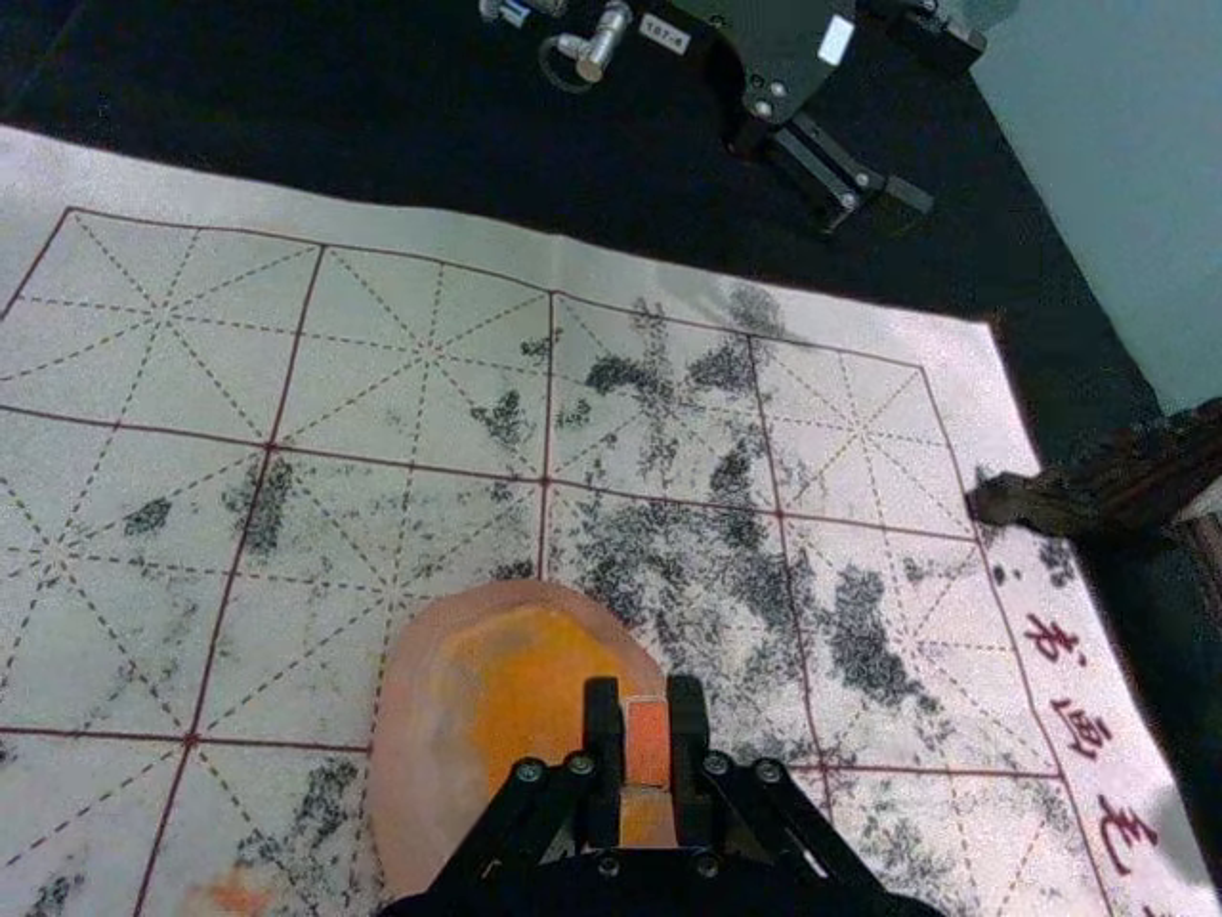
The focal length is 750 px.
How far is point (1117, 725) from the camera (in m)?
0.297
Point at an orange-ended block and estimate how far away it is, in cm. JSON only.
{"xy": [646, 717], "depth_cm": 15.5}
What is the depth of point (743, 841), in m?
0.132
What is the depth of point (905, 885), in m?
0.241
